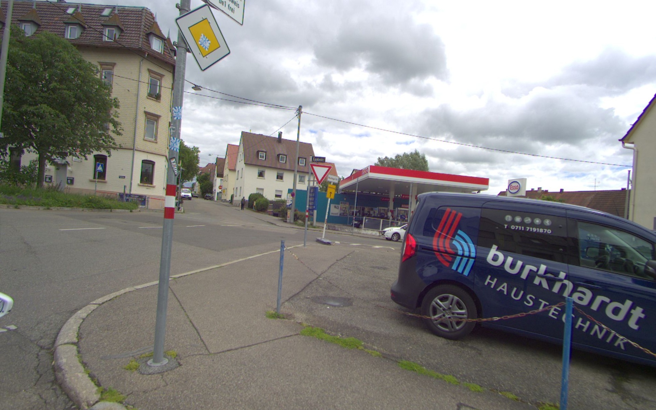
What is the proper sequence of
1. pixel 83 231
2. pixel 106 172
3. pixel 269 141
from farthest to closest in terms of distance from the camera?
pixel 269 141
pixel 106 172
pixel 83 231

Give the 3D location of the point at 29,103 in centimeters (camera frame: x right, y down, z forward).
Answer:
(-1369, -488, 1539)

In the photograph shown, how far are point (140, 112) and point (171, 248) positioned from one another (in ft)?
74.6

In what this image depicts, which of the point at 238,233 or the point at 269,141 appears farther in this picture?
the point at 269,141

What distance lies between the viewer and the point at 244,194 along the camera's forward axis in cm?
5241

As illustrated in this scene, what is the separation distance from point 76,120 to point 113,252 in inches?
559

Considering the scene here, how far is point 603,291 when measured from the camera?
11.7ft

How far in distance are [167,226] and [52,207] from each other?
17.2 feet

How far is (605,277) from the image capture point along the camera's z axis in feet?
11.7

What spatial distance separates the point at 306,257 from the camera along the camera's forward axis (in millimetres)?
9179

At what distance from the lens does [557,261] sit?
12.4 ft

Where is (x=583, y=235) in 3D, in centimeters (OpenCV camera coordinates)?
(283, 23, 376)

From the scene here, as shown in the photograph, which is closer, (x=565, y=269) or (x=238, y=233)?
(x=565, y=269)

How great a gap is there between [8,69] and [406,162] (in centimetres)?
4534

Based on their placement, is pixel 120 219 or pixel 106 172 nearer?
pixel 120 219

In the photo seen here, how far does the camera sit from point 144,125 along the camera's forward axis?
2695 cm

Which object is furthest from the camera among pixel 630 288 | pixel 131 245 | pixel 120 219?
pixel 120 219

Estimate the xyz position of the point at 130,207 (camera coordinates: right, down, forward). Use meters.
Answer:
(-11.05, -0.34, 18.76)

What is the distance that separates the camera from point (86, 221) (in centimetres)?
1165

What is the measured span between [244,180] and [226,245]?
4358 cm

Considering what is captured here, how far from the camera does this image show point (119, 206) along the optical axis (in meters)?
18.0

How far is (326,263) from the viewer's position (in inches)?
330

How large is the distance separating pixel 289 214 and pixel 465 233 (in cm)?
2640
